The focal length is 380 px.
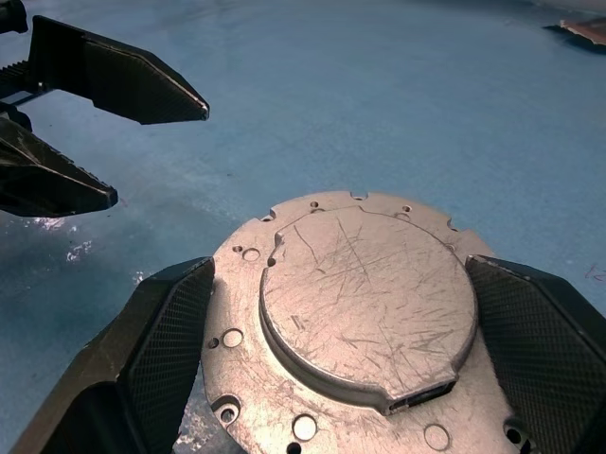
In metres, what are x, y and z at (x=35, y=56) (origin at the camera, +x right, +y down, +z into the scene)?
(-0.107, -0.070, 0.150)

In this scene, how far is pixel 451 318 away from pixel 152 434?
0.067 m

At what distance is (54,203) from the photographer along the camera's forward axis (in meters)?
0.112

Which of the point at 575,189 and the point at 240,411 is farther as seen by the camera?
the point at 575,189

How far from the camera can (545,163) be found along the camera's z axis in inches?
9.93

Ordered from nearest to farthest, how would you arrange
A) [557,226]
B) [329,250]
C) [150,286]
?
[150,286] → [329,250] → [557,226]

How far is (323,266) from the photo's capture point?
3.88 inches

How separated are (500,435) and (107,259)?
0.203 metres

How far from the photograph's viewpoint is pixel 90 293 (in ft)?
0.636

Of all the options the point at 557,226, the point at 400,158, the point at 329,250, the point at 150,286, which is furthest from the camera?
the point at 400,158

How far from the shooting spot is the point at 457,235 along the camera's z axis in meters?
0.112

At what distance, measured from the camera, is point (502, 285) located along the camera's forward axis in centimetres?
8.4

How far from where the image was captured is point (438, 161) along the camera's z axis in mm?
259

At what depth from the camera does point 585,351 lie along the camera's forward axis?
0.061 meters

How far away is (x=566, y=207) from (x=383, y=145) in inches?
4.81

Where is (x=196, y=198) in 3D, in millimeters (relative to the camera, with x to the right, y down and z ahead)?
(-66, -19, 243)

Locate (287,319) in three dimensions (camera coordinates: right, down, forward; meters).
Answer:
(-0.002, 0.021, 0.086)

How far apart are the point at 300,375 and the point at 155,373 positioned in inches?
1.21

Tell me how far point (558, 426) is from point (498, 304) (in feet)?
0.086

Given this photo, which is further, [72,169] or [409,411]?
[72,169]

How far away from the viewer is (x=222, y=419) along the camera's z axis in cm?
7.7

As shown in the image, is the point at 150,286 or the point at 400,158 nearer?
the point at 150,286

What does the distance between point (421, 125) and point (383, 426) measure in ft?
0.861
